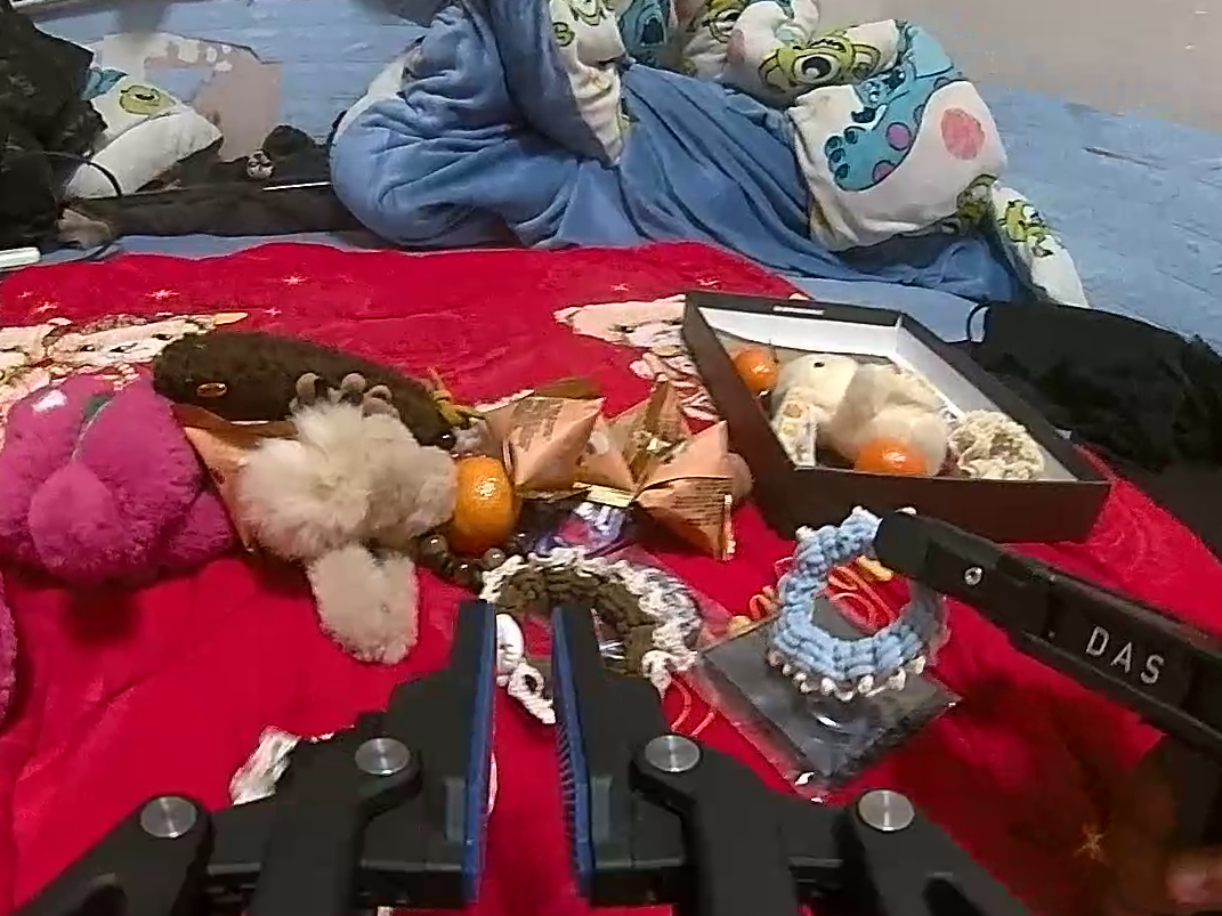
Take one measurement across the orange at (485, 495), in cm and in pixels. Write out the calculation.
True size ≈ 3.9 cm
Edges: (478, 553), (491, 457)
Apparent size = √((491 − 478)² + (553 − 457)²) = 97 px
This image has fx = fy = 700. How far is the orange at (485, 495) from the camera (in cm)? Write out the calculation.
Depth = focal length × true size ÷ apparent size = 700 × 3.9 ÷ 97 = 28.1 cm
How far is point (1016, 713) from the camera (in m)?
0.195
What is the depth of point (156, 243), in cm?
87.8
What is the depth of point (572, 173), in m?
0.938
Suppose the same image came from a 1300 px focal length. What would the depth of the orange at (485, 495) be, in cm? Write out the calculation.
Depth = focal length × true size ÷ apparent size = 1300 × 3.9 ÷ 97 = 52.3 cm
